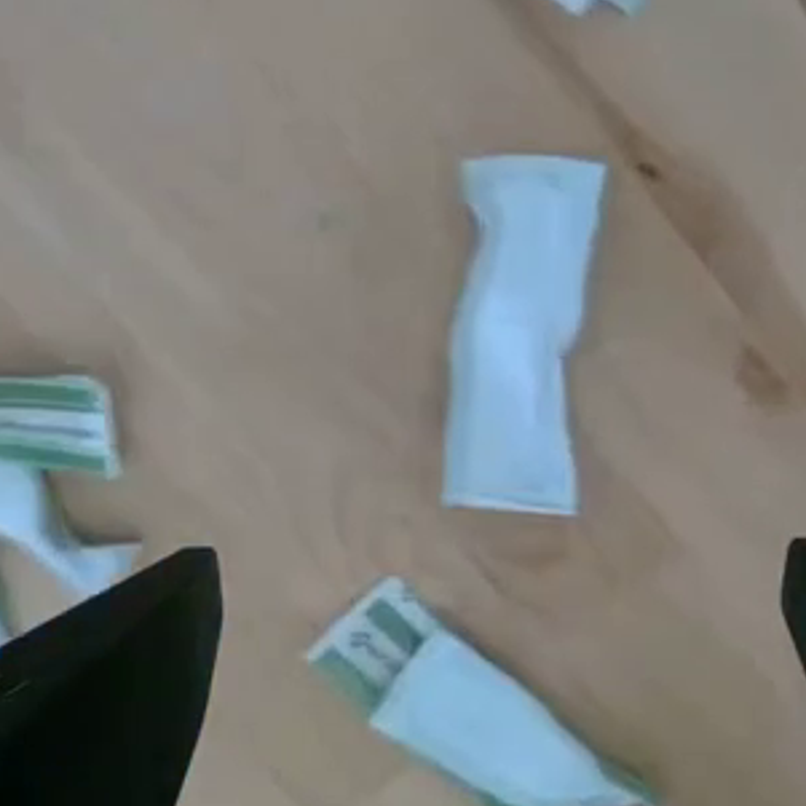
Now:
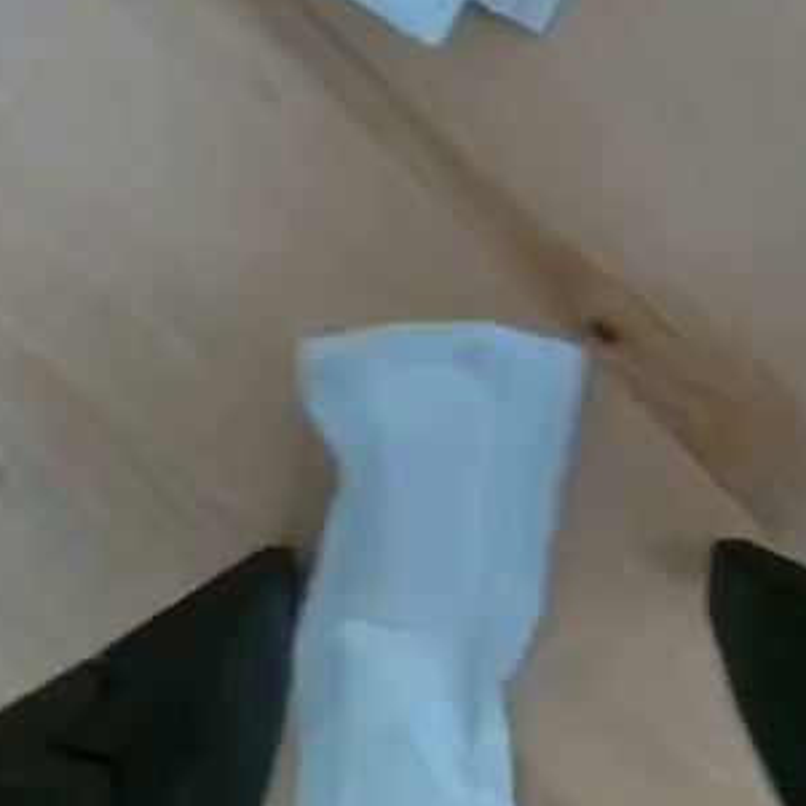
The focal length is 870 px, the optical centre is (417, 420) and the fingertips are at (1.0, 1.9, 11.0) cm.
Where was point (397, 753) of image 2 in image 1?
[502, 397]
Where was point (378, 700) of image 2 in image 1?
[494, 365]
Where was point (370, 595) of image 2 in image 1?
[493, 304]
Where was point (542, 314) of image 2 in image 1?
[620, 160]
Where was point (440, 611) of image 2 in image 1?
[528, 314]
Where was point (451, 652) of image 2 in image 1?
[533, 338]
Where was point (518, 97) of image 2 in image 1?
[616, 45]
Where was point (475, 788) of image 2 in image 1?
[543, 422]
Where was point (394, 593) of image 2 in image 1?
[506, 303]
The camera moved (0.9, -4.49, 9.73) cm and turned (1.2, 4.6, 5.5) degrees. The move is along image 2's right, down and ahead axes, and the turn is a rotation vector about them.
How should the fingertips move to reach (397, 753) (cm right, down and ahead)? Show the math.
Same point in image 1: (502, 397)
Lens distortion: small
Without the rotation = (502, 397) rotated by (-1.2, -4.6, -5.5) degrees = (430, 411)
Parallax in y = 411 - 753 = -342 px
Pixels from centre = 411 - 420 = -9 px
Depth = (focal length * move down - pixels from centre * move ahead) / parallax = (870 * (-4.49) - (-9) * 9.73) / (-342) = (-3906.3 - (-87.57)) / (-342) = -3818.73 / (-342) = 11.2 cm
Right of the camera = (x - centre x) * depth / focal length = (397 - 417) * 11.2 / 870 = -0.3 cm
Down from the camera = (y - centre y) * depth / focal length = (753 - 420) * 11.2 / 870 = 4.3 cm
Offset = (right, down, depth) - fingertips = (-0.3, 4.3, 11.2) - (1.0, 1.9, 11.0) = (-1.3, 2.4, 0.2) cm
If I closed now, would that point be between the fingertips? no
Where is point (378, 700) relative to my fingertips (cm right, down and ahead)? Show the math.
Same point in image 1: (494, 365)
Lens distortion: small
Without the rotation = (494, 365) rotated by (-1.2, -4.6, -5.5) degrees = (419, 380)
Parallax in y = 380 - 700 = -320 px
Pixels from centre = 380 - 420 = -40 px
Depth = (focal length * move down - pixels from centre * move ahead) / parallax = (870 * (-4.49) - (-40) * 9.73) / (-320) = (-3906.3 - (-389.2)) / (-320) = -3517.1 / (-320) = 11.0 cm
Right of the camera = (x - centre x) * depth / focal length = (378 - 417) * 11.0 / 870 = -0.5 cm
Down from the camera = (y - centre y) * depth / focal length = (700 - 420) * 11.0 / 870 = 3.5 cm
Offset = (right, down, depth) - fingertips = (-0.5, 3.5, 11.0) - (1.0, 1.9, 11.0) = (-1.5, 1.6, 0.0) cm
If I closed now, would that point be between the fingertips? maybe
